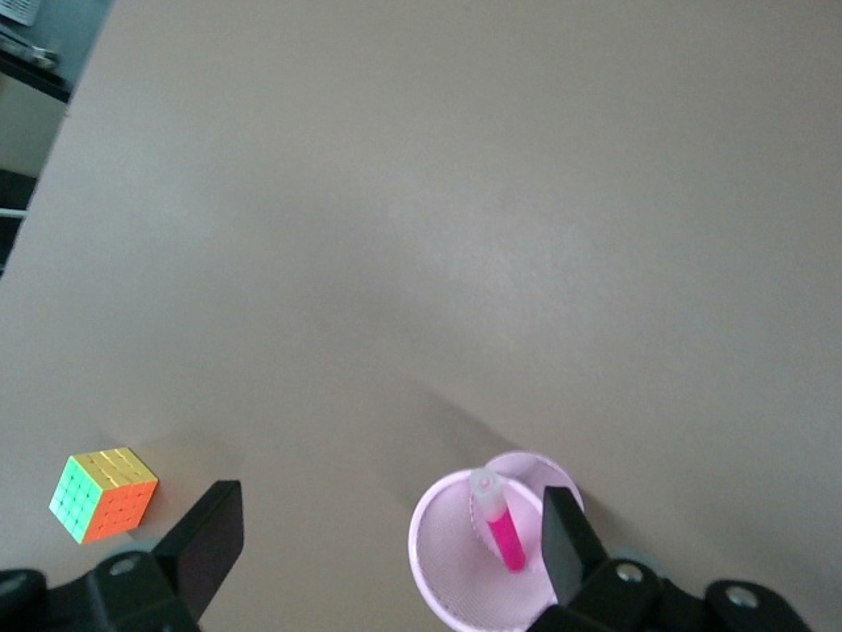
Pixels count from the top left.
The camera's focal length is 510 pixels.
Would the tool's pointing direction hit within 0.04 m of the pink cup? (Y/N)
N
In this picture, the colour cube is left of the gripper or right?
left
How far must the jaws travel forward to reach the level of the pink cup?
roughly 0.125 m
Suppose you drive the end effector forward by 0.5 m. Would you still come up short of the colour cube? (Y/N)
N
